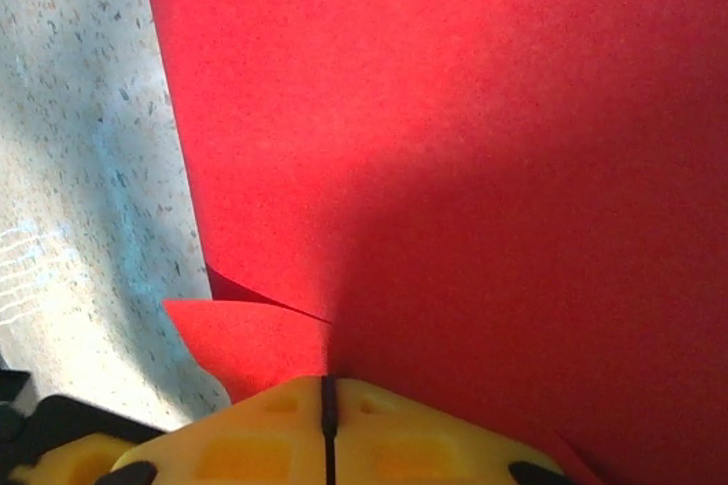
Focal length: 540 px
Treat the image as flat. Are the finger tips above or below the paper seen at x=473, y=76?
below
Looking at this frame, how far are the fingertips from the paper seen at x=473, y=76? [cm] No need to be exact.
6 cm
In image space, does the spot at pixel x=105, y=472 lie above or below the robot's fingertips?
below
